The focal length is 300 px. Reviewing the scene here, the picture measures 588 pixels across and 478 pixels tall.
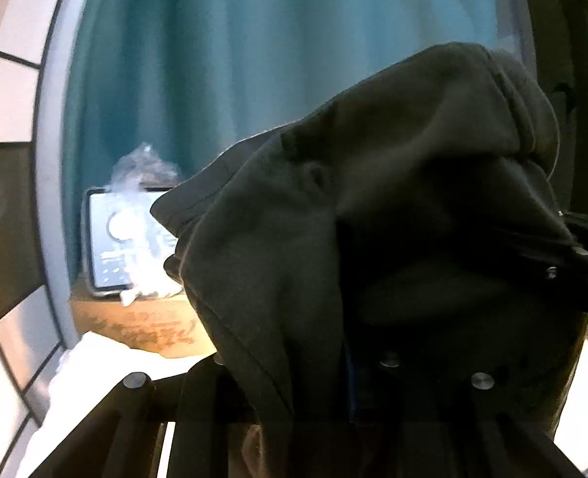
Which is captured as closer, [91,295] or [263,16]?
[91,295]

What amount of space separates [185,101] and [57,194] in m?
0.296

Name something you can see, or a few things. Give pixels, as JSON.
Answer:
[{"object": "dark grey sweatshirt", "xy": [389, 214]}]

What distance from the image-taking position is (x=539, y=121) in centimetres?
7.7

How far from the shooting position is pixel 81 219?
1.301 ft

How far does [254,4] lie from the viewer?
0.456 meters

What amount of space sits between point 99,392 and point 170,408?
33.9 cm

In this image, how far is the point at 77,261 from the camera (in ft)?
1.359

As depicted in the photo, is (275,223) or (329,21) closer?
(275,223)

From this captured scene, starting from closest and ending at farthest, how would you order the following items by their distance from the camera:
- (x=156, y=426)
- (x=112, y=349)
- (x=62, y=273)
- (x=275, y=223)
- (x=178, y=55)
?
(x=156, y=426), (x=275, y=223), (x=112, y=349), (x=62, y=273), (x=178, y=55)

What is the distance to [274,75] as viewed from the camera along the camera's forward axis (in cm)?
50.7

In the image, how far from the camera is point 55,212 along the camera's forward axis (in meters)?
0.407

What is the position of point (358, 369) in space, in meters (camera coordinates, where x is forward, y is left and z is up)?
(0.075, -0.017, -0.036)

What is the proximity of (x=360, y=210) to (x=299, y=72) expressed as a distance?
1.684ft

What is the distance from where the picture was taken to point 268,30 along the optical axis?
0.477 metres

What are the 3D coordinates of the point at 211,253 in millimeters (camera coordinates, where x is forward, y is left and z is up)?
(84, 24, -4)

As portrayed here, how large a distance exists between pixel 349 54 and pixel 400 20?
13.5 centimetres

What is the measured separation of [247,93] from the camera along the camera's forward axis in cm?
51.1
